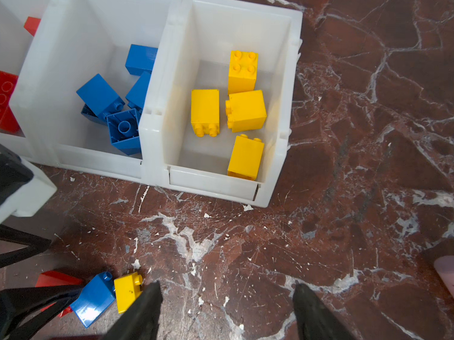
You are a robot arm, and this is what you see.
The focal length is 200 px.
**Question:** do the fingertips undershoot the blue brick seen at (96, 93) when the gripper goes 400 millimetres forward?
Options: Yes | No
**Answer:** No

**Question:** To the gripper's fingertips, which is closer: the pink cylinder or the small yellow brick seen at (205, 113)?
Options: the small yellow brick | the pink cylinder
**Answer:** the small yellow brick

**Question:** quick one: in the image, would the pink cylinder go down or up to get to the blue brick seen at (96, 93)?
Options: down | up
**Answer:** up

